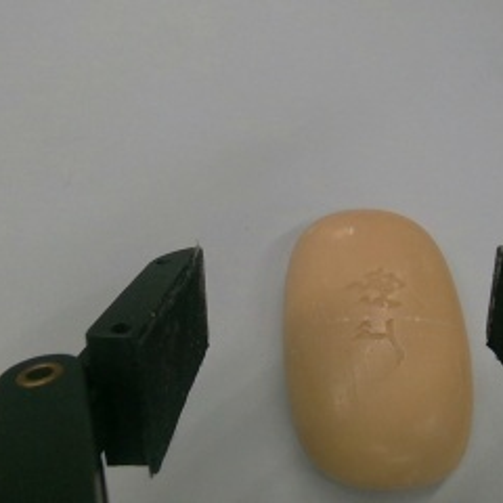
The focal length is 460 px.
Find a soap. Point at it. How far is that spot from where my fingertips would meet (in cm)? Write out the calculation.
Where the fingertips would meet: at (341, 277), depth ≈ 11.2 cm
Soap: at (376, 346), depth ≈ 12.9 cm
Ahead = object depth - fingertip depth = 12.9 - 11.2 = 1.7 cm
Right of the fingertips ≈ 1.2 cm
Down from the fingertips ≈ 2.1 cm
Distance = sqrt(ahead^2 + right^2 + down^2) = sqrt(1.7^2 + 1.2^2 + 2.1^2) = 3.0 cm
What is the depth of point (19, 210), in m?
0.183
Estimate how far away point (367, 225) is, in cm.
15.5
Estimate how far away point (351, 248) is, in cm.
14.9
